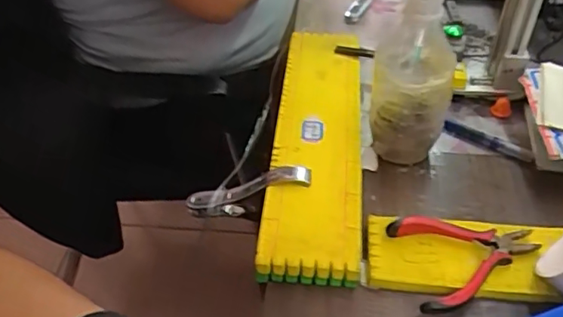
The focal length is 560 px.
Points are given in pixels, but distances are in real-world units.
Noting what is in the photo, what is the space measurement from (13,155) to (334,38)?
22.44 inches

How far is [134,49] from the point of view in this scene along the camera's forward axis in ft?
2.48

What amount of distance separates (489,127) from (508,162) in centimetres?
6.0

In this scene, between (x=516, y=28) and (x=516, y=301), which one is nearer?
(x=516, y=301)

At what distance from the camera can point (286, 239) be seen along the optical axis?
0.44 meters

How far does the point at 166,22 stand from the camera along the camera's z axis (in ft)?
2.41

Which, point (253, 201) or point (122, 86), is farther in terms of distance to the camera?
point (122, 86)

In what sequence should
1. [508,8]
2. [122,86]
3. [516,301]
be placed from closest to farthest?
[516,301]
[508,8]
[122,86]

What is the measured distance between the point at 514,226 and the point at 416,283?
99mm

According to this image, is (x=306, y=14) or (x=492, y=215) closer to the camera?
(x=492, y=215)

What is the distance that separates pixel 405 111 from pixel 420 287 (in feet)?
0.51

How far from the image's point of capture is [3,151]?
90.8cm

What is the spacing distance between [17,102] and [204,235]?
0.68 metres

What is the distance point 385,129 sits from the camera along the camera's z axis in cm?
52.8

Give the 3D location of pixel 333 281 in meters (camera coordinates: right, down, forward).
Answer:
(0.040, 0.095, 0.431)

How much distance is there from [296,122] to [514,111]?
237 millimetres

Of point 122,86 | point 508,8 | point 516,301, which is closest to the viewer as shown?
point 516,301

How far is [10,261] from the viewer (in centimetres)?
33.7

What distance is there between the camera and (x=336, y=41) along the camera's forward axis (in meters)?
0.67

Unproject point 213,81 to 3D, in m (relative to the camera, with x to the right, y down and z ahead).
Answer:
(-0.087, -0.097, 0.709)

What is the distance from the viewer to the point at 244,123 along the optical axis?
0.73 metres

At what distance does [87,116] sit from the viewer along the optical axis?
2.724 feet

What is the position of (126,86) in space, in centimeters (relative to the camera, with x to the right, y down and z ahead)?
(-21.4, -9.9, 76.8)
